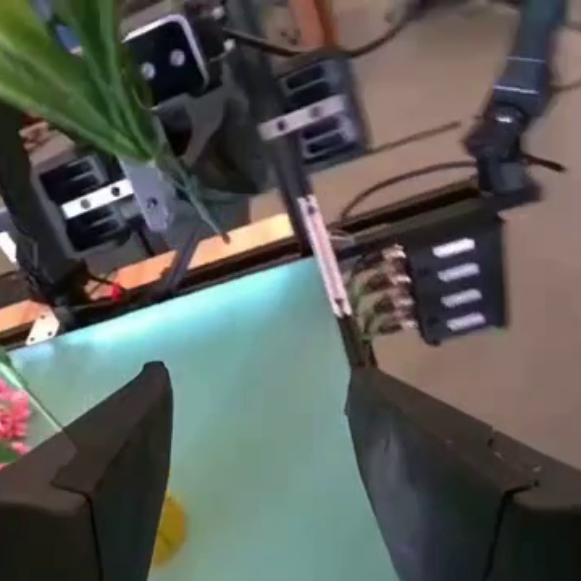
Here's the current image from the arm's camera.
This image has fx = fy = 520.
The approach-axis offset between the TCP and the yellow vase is 24.8 centimeters.
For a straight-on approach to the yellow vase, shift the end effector 4.8 centimeters to the left and 30.1 centimeters down.
